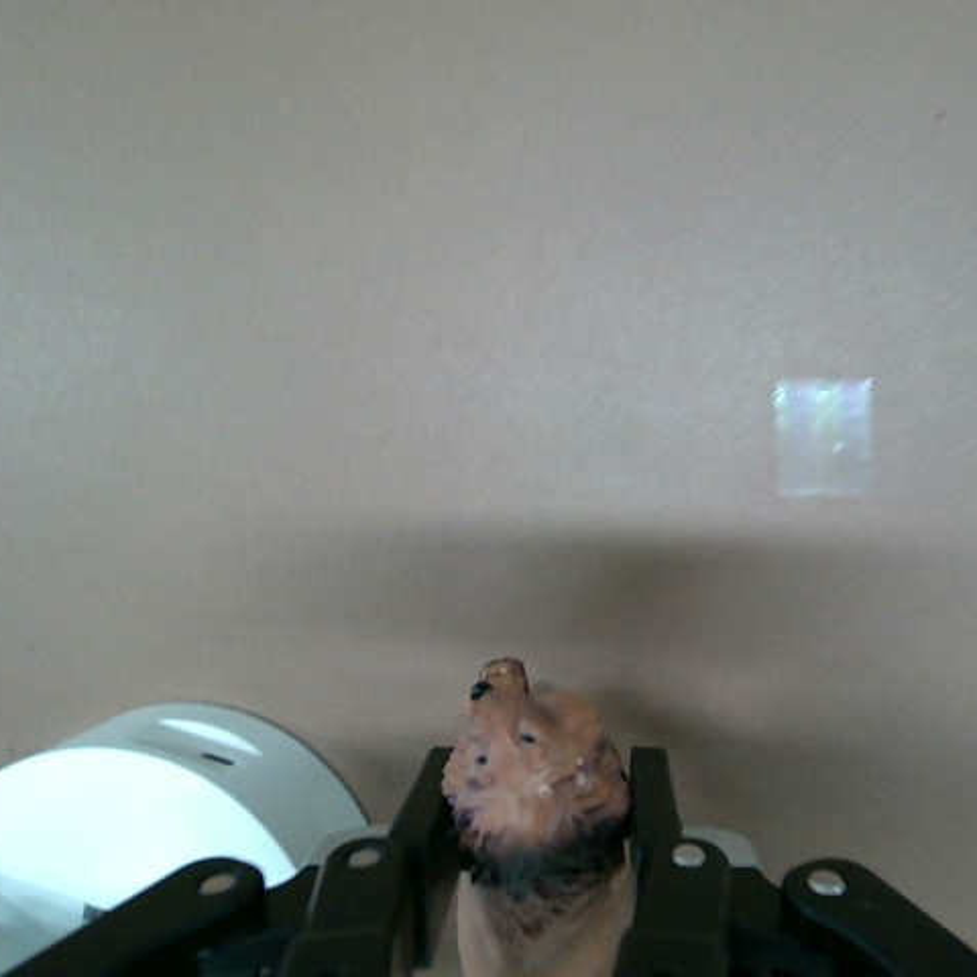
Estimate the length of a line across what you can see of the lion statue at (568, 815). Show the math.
Actual size: about 3.0 cm
Edges: (455, 823), (629, 812)
Apparent size = sqrt((629 - 455)^2 + (823 - 812)^2) = 174 px
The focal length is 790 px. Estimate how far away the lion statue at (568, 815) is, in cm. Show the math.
Distance = focal length * actual size / apparent size = 790 * 3.0 / 174 = 13.6 cm
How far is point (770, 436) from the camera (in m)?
0.208
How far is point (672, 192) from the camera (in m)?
0.207
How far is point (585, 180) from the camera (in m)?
0.209
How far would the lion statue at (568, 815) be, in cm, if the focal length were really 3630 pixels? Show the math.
Distance = focal length * actual size / apparent size = 3630 * 3.0 / 174 = 62.6 cm
